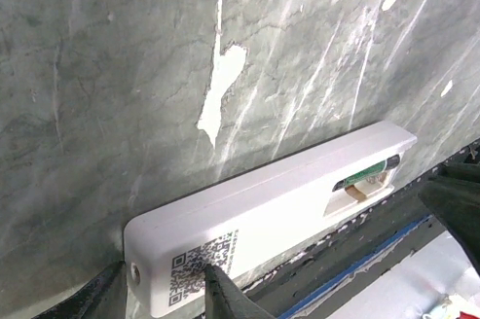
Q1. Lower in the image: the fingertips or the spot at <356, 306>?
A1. The spot at <356, 306> is lower in the image.

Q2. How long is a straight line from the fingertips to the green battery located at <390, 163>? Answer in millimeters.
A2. 121 mm from the fingertips.

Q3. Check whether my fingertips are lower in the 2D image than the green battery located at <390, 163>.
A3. Yes.

